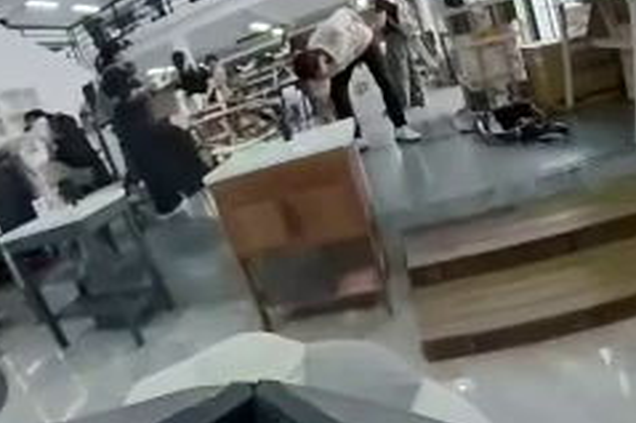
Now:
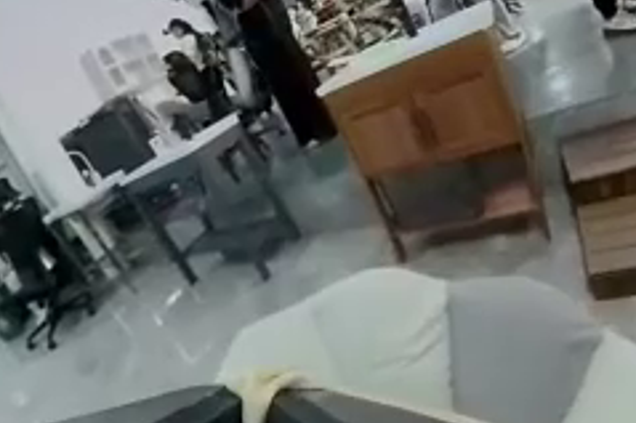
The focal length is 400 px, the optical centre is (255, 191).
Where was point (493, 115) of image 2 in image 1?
[348, 212]
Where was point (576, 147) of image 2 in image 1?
[415, 239]
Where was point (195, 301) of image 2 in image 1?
[65, 366]
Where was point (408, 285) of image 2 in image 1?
[276, 347]
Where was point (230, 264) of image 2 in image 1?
[103, 330]
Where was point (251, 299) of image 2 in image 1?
[125, 363]
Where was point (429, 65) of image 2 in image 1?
[300, 168]
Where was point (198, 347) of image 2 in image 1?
[63, 411]
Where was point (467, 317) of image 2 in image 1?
[321, 371]
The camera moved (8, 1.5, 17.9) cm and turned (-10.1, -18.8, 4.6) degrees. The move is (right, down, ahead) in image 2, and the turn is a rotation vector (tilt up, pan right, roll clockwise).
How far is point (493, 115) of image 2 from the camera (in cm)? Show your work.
In image 1: (348, 212)
Lens distortion: too large to triangulate
Estimated depth ≈ 106.3 cm
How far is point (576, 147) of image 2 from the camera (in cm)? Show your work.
In image 1: (415, 239)
Lens distortion: too large to triangulate
Estimated depth ≈ 116.6 cm
